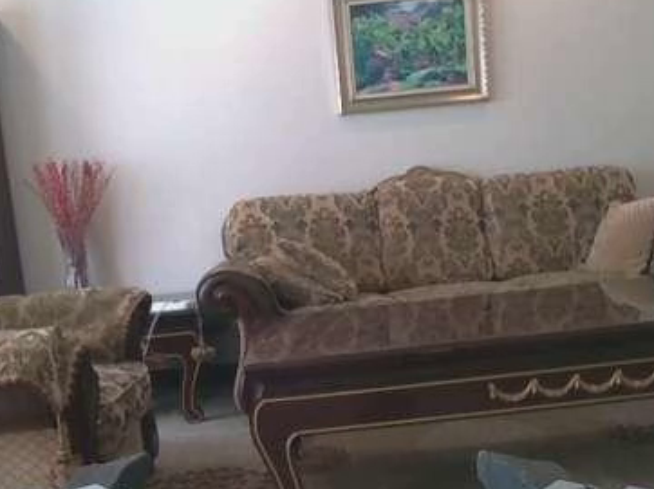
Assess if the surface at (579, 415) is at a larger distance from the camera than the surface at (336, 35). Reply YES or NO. NO.
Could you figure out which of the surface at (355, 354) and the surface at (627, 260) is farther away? The surface at (627, 260).
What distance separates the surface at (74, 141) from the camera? 371 centimetres.
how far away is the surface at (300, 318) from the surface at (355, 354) 68 centimetres.
